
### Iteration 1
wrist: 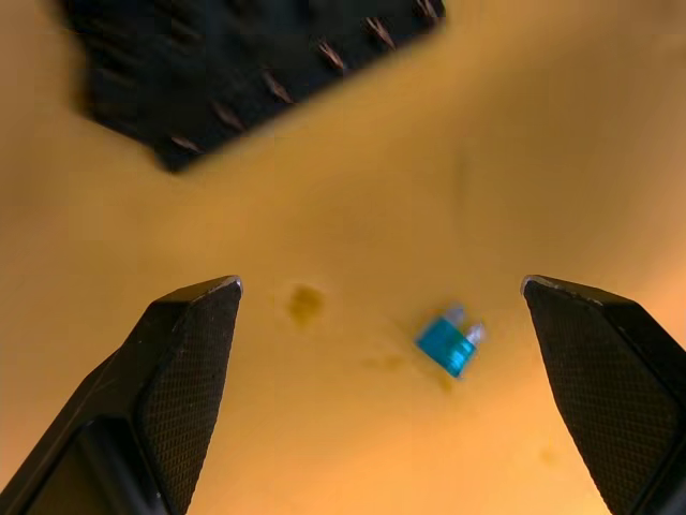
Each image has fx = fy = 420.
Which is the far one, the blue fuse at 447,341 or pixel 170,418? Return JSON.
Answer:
{"answer": "blue fuse at 447,341"}

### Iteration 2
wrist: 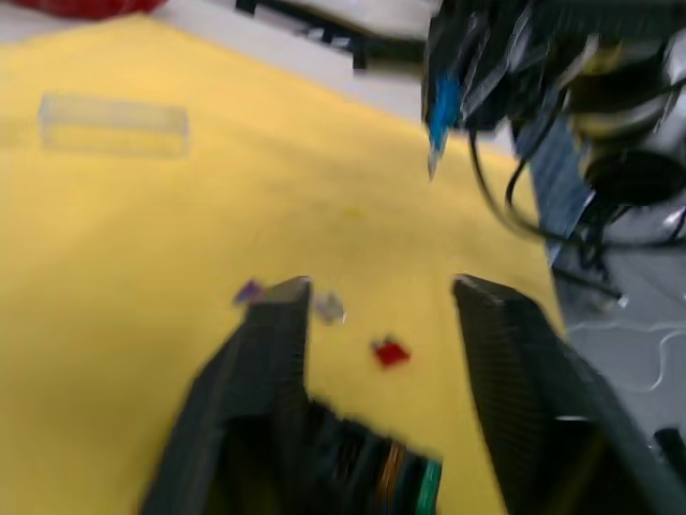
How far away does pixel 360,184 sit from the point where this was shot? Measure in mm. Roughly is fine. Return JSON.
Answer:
{"answer_mm": 370}
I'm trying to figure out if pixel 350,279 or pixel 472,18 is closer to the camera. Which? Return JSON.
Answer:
{"answer": "pixel 472,18"}

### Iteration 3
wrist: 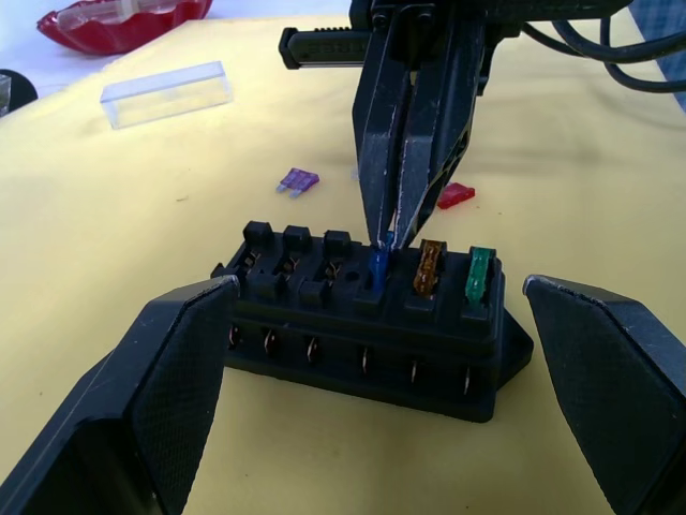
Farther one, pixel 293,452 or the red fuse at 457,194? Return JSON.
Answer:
{"answer": "red fuse at 457,194"}
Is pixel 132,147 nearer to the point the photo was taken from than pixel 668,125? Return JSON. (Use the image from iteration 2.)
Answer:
{"answer": false}

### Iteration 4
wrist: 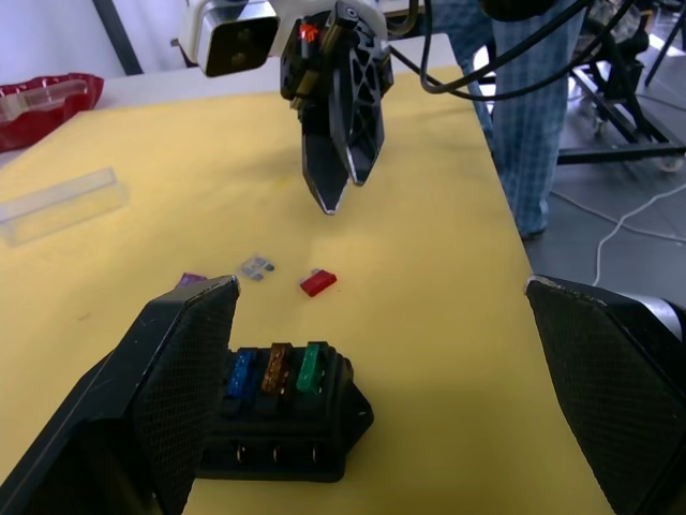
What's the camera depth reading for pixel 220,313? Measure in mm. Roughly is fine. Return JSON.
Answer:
{"answer_mm": 91}
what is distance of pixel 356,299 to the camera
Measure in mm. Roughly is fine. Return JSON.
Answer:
{"answer_mm": 236}
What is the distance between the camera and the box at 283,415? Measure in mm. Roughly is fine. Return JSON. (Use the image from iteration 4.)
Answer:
{"answer_mm": 153}
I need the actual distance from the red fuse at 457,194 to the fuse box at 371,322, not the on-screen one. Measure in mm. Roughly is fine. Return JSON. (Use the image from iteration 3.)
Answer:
{"answer_mm": 109}
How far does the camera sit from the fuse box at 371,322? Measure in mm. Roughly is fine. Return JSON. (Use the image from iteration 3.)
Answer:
{"answer_mm": 124}
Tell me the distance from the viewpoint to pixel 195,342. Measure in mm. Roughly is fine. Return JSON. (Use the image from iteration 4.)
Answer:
{"answer_mm": 75}
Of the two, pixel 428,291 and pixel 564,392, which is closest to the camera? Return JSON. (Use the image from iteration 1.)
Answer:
{"answer": "pixel 564,392"}
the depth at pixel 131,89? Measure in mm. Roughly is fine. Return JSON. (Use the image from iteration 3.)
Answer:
{"answer_mm": 337}
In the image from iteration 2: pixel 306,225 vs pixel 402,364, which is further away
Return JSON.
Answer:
{"answer": "pixel 306,225"}
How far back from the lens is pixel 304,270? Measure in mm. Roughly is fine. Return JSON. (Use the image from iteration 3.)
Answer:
{"answer_mm": 143}
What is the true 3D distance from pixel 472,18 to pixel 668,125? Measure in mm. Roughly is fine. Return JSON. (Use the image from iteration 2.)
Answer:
{"answer_mm": 241}
